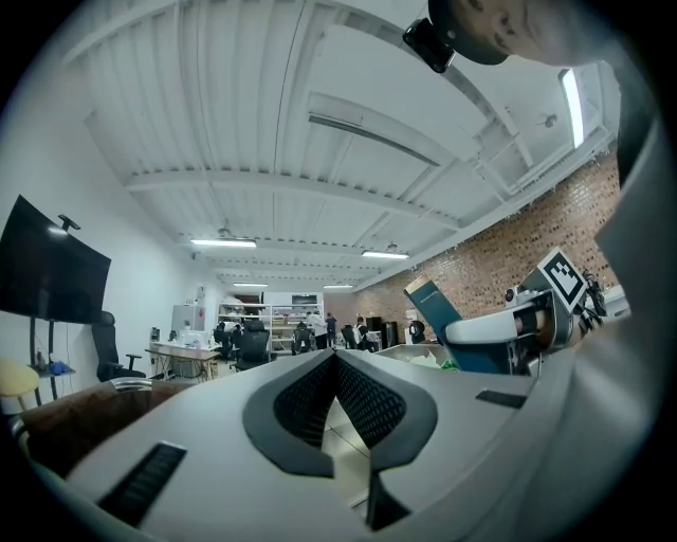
What's the distance to point (195, 212) from the camera position (meters)? Digits only.
2.14
How far away does point (361, 275) sit from the point where this was shot (meters)? Digits only.
5.20
Checking: how far is point (197, 234) from my camera right now (meters)? Digits only.
2.76
